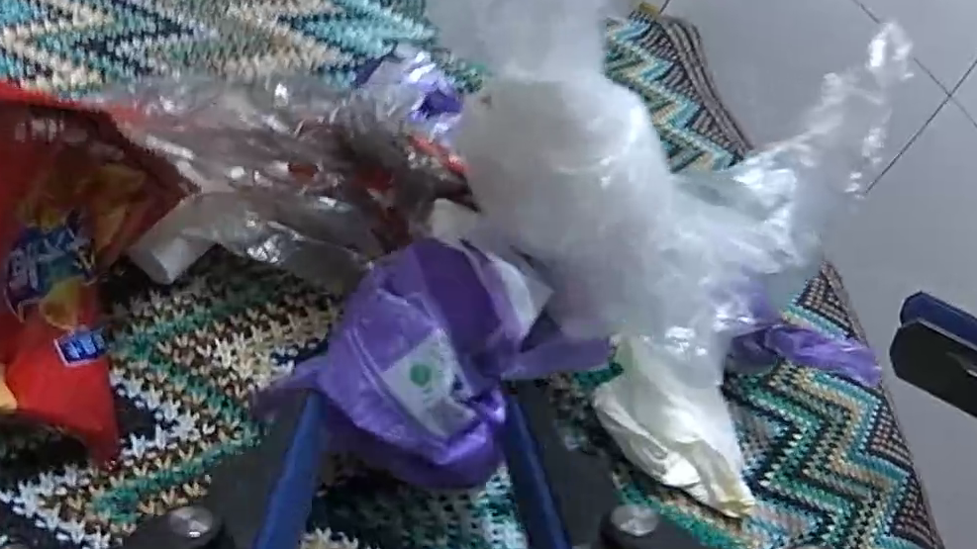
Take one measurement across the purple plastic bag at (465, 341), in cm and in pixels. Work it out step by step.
True span: about 4.9 cm
Opposite edges: (365, 459), (524, 273)
Span in the image = sqrt((524 - 365)^2 + (459 - 273)^2) = 245 px
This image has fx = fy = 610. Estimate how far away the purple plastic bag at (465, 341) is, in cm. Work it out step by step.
Distance = focal length * true span / span in the image = 610 * 4.9 / 245 = 12.2 cm
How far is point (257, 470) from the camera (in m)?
0.087
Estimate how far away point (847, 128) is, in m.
0.133
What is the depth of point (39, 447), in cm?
11.5
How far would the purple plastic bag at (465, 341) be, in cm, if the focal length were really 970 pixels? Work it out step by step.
Distance = focal length * true span / span in the image = 970 * 4.9 / 245 = 19.4 cm
